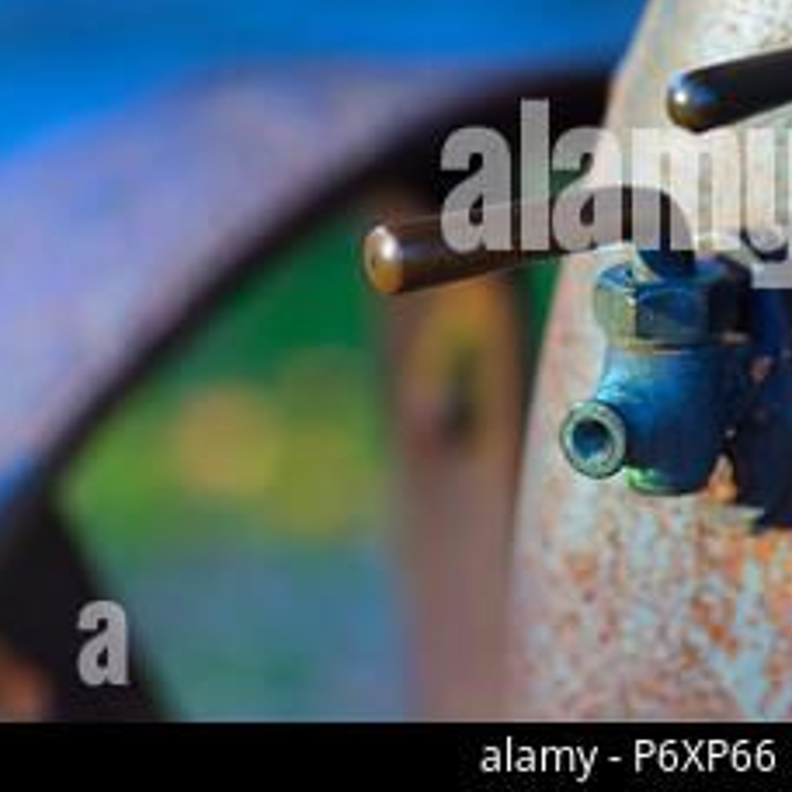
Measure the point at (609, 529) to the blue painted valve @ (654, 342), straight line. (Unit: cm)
10.5 cm
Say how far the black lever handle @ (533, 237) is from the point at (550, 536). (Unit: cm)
19.3 cm
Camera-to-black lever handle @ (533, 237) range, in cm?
70.6 cm
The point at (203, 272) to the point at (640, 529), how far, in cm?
27.8 cm
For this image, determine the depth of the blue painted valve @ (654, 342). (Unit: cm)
77.2 cm
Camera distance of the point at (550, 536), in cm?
88.0 cm
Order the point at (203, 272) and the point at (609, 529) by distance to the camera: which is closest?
the point at (609, 529)
